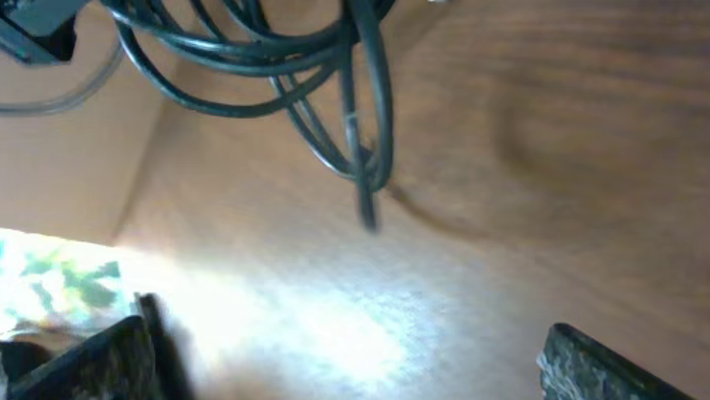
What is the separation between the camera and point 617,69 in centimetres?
17.9

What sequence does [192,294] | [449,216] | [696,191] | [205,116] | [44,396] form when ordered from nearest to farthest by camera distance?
[44,396]
[696,191]
[449,216]
[192,294]
[205,116]

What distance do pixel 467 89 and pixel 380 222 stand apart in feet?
0.295

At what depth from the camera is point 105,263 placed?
2.170 m

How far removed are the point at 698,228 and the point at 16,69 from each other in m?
0.926

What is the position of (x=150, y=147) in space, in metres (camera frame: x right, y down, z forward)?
(-0.386, -0.099, 0.853)

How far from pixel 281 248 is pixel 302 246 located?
0.101 ft

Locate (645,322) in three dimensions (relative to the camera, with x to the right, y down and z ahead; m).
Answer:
(0.095, 0.040, 0.152)

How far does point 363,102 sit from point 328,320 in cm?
14.7

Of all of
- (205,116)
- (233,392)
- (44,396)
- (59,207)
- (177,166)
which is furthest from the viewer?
(59,207)

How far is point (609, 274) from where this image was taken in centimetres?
16.4

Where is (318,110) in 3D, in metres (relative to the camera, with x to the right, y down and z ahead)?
(-0.030, -0.072, 0.367)

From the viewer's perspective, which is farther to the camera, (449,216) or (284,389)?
(284,389)

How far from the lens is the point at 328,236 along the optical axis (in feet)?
1.019

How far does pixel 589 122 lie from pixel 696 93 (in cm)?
3.7

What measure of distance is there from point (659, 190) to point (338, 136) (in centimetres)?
21.5

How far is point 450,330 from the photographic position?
0.213 m

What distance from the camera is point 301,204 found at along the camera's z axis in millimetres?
350

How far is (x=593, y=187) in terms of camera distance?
176 mm

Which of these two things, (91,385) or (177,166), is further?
(177,166)

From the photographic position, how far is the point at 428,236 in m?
0.238

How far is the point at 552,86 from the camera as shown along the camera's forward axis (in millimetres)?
201

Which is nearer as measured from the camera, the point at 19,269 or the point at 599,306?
the point at 599,306
